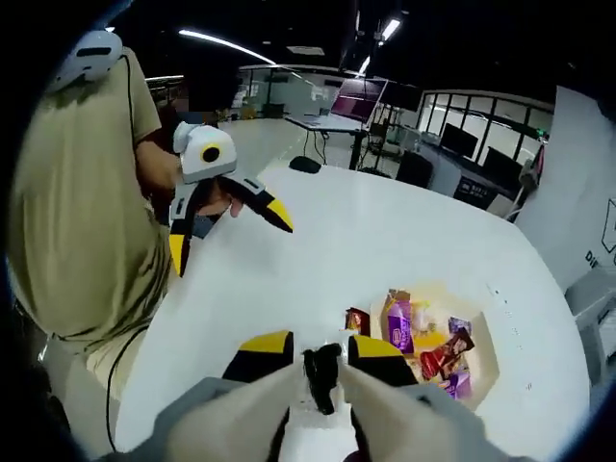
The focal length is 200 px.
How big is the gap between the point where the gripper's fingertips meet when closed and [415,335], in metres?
0.150

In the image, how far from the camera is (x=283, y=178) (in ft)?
1.754

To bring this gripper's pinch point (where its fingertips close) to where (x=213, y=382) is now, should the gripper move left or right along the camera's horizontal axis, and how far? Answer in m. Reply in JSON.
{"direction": "left", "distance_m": 0.048}

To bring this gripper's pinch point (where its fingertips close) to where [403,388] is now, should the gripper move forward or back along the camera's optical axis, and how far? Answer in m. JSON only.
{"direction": "back", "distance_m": 0.075}

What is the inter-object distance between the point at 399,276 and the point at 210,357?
11.62 inches

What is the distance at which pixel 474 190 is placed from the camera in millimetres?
1627

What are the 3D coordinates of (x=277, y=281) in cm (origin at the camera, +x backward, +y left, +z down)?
(-27.3, 5.4, 5.4)

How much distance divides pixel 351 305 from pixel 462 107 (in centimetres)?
554.7

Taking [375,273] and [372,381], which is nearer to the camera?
[372,381]

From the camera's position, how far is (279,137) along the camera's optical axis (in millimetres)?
3784

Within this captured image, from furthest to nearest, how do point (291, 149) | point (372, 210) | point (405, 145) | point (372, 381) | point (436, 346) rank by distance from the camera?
point (405, 145)
point (291, 149)
point (372, 210)
point (436, 346)
point (372, 381)

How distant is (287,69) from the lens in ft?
12.896

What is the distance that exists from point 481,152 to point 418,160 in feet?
7.239

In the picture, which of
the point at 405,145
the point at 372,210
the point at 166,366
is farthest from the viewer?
the point at 405,145

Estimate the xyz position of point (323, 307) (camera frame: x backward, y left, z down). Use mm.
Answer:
(-251, -8, 83)

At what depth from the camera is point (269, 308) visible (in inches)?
9.42

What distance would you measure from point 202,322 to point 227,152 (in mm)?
220

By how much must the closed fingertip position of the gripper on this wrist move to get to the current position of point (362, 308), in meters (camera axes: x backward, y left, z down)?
(-0.129, -0.049, 0.033)

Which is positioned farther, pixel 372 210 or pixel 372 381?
pixel 372 210

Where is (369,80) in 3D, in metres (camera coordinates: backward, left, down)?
(-0.662, -0.228, -0.714)

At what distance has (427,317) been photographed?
0.221m

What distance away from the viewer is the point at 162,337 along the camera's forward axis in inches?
6.83

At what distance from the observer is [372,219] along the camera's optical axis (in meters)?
0.429

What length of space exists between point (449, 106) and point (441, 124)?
25.02 inches

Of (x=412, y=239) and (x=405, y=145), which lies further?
(x=405, y=145)

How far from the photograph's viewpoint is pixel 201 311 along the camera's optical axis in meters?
0.216

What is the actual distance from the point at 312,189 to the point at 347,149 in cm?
358.0
